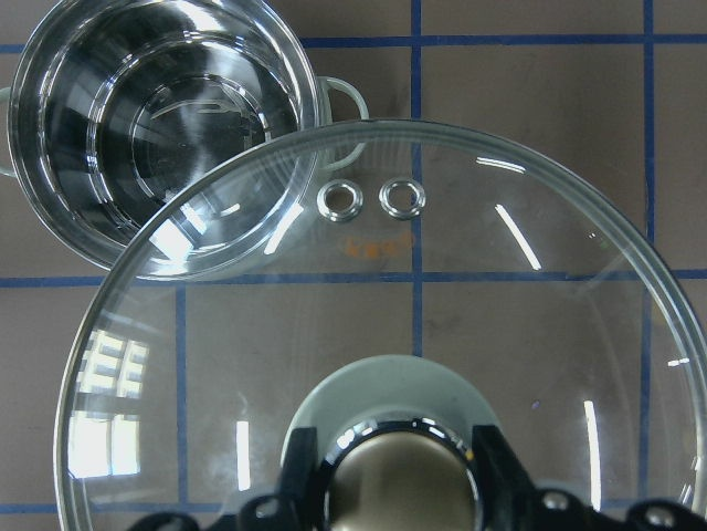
Tell me which of the surface at column 505, row 94 and the surface at column 63, row 491 is more distant from the lens.

the surface at column 505, row 94

please estimate depth for the surface at column 45, row 23

~38.0cm

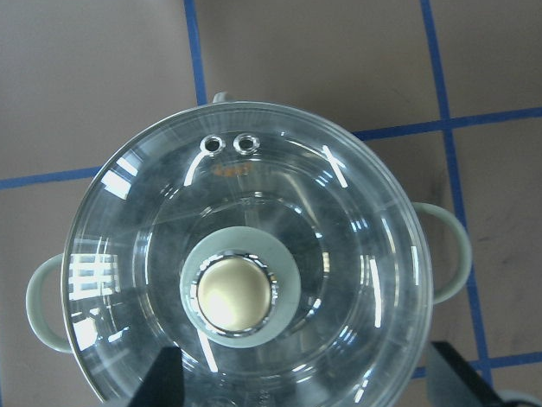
Tell me which of the surface at column 209, row 137 and the surface at column 168, row 52 is more distant from the lens.

the surface at column 168, row 52

please estimate depth for the surface at column 396, row 346

~26.3cm

